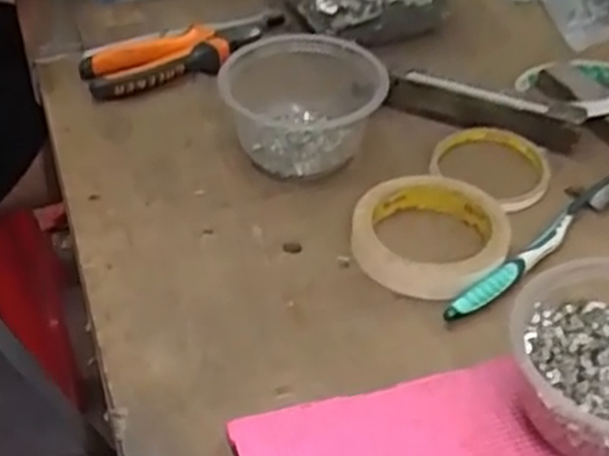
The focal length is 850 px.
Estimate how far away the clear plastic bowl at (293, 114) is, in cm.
62.1
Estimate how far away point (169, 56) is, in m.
0.69
